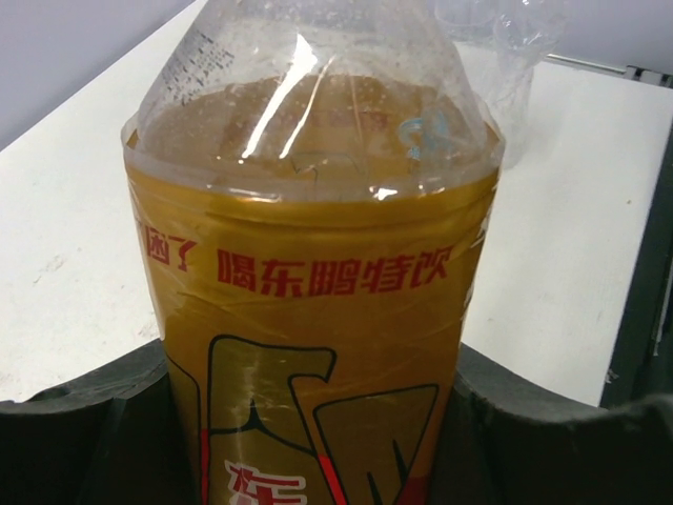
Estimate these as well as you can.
I'm trying to tell which is farther from the camera, the spot at (x=433, y=453) or the spot at (x=181, y=268).
spot at (x=433, y=453)
From this vantage point, how far off is the spot at (x=393, y=323)? Answer in m. Digits only.
0.068
For the log: distance between the spot at (x=179, y=316) and the spot at (x=393, y=323)? Answer in m. Digits only.
0.033
The spot at (x=292, y=261) from the spot at (x=406, y=220), distance? Answer in m. Digits only.
0.016
Let me know whether the spot at (x=406, y=220) is farther from the camera than 0.1 metres. Reply YES or NO.
NO
Tell me the distance between the camera and the spot at (x=89, y=445). Answer in m. Digits only.
0.061
depth of the spot at (x=179, y=316)
Answer in m. Digits only.
0.070
